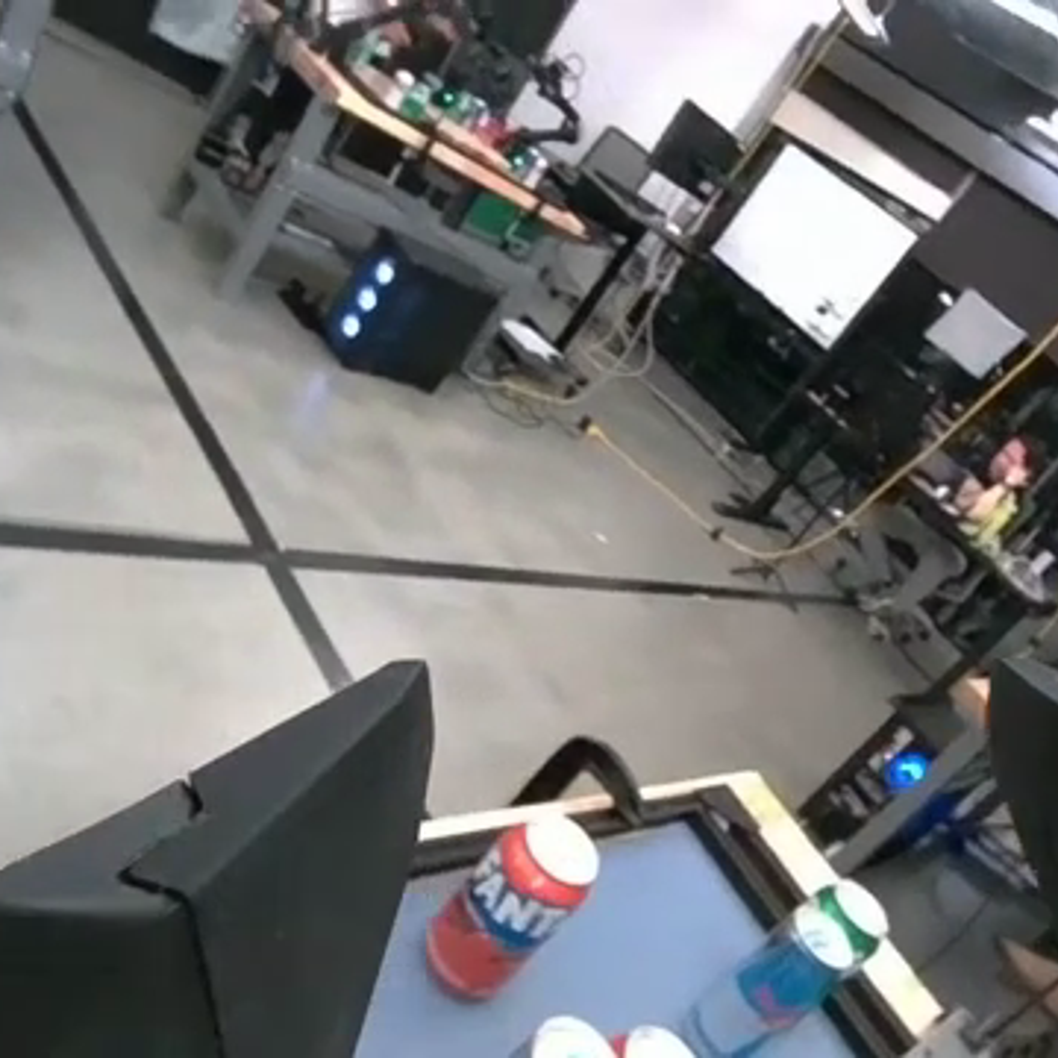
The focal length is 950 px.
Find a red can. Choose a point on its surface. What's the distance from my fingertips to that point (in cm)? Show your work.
Where the fingertips would meet: at (712, 703), depth: about 11.0 cm
Red can: at (533, 877), depth: about 58.5 cm
Ahead = object depth - fingertip depth = 58.5 - 11.0 = 47.5 cm
Right of the fingertips: about -6.6 cm
Down from the fingertips: about 19.1 cm
Straight-line distance = sqrt(ahead^2 + right^2 + down^2) = sqrt(47.5^2 + (-6.6)^2 + 19.1^2) = 51.6 cm
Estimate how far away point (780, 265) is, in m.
4.41
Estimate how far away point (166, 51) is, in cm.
444.0
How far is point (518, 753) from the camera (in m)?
2.28
